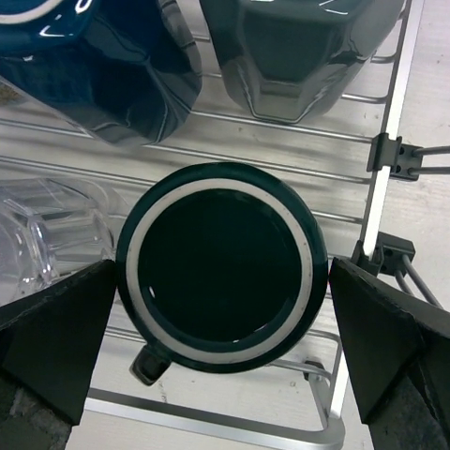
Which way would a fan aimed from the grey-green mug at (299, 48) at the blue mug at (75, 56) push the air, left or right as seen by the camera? Left.
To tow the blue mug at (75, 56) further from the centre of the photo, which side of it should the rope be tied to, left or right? Left.
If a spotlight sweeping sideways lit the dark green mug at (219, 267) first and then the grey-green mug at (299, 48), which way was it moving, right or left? Right.
